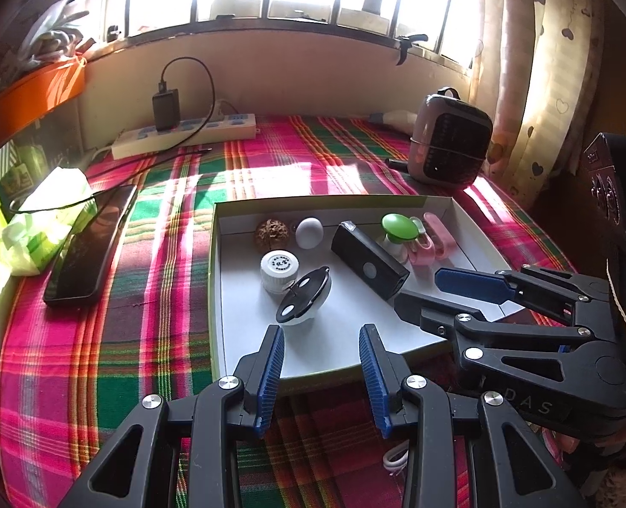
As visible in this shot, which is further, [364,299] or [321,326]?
[364,299]

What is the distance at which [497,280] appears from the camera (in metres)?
0.134

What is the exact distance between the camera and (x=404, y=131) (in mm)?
496

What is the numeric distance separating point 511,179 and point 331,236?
0.900 m

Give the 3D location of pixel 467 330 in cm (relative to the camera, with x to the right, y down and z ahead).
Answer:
(6.7, 3.3, 9.7)

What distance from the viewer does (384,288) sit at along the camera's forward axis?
190 millimetres

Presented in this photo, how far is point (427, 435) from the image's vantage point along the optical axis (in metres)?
0.051

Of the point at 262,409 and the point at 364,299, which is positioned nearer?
the point at 262,409

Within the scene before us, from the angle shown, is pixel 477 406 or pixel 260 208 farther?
pixel 260 208

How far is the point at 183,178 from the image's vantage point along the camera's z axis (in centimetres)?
29.0

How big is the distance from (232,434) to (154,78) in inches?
22.24

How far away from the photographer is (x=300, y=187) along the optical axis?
293mm

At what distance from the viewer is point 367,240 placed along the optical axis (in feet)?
0.649

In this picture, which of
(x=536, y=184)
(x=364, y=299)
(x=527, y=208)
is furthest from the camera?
(x=527, y=208)

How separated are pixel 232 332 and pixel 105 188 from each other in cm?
29.3

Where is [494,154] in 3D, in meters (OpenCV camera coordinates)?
(0.377, -0.214, 0.426)

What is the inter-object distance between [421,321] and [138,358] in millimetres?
178

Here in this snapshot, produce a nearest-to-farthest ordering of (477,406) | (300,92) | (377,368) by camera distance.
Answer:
(477,406)
(377,368)
(300,92)

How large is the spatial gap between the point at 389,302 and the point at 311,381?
98mm

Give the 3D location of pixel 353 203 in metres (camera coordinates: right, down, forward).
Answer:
(0.037, -0.046, 0.233)

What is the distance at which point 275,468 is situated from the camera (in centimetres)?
10.6

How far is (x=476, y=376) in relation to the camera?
0.244 feet

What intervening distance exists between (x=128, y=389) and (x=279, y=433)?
3.96 inches
